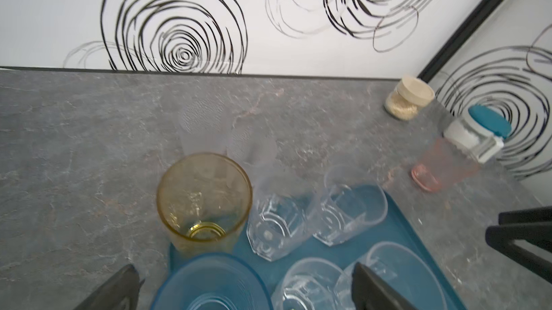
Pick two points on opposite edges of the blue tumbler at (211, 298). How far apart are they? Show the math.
Real size ~ 7.7 cm
Endpoints: (154, 298), (269, 298)
Apparent size = 269 - 154 = 115 px
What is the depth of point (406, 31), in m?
0.622
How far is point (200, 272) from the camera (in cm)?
17.5
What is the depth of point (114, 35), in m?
0.478
